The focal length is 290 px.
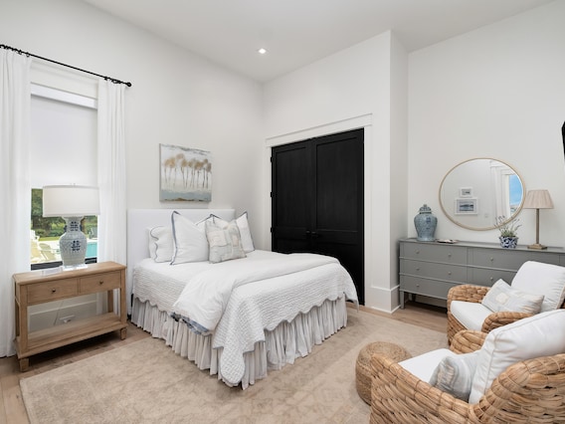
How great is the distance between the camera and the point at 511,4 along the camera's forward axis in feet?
9.96

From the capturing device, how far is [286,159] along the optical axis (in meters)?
4.64

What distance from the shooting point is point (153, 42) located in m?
3.60

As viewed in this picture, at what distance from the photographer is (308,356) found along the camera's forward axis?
248cm

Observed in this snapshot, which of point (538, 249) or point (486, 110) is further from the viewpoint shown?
point (486, 110)

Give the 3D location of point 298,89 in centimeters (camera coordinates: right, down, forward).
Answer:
(25, -189, 448)

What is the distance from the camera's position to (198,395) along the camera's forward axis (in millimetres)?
1964

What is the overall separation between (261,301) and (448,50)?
383 cm

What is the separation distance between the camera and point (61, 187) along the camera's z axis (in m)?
2.54

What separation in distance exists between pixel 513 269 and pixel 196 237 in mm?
3258

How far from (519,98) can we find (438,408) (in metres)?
3.58

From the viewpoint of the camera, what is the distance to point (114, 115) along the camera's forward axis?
3.18m

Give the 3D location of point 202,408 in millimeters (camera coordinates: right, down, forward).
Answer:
(-501, 1230, 1834)

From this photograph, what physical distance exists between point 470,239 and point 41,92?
4868 mm

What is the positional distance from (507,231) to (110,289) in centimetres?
404

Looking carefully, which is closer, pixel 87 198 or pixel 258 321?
pixel 258 321

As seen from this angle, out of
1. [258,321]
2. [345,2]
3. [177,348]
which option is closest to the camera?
[258,321]

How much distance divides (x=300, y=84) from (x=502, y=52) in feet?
8.26

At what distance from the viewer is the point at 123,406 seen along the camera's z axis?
186 centimetres

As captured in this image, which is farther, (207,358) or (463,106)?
(463,106)

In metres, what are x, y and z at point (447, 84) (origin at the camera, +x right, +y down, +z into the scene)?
(2.09, -1.63, 3.68)

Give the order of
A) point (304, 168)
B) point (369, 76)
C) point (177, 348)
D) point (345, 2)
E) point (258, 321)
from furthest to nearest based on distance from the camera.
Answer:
1. point (304, 168)
2. point (369, 76)
3. point (345, 2)
4. point (177, 348)
5. point (258, 321)

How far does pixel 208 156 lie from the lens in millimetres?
4140
